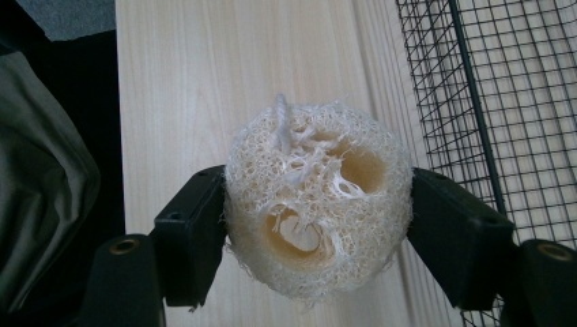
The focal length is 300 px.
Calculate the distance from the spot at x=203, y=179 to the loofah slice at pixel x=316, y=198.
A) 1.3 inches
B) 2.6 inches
A) 1.3 inches
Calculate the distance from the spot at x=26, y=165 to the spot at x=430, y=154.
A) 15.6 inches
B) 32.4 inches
A) 15.6 inches
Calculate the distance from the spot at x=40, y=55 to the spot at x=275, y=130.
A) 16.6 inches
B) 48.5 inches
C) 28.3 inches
A) 16.6 inches
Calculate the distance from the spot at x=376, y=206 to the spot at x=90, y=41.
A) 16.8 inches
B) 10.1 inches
A) 16.8 inches
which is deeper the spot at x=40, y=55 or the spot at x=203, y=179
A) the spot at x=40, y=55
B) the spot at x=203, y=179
A) the spot at x=40, y=55
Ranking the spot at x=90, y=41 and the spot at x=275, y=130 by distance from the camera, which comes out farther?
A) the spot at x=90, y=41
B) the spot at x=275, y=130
A) the spot at x=90, y=41
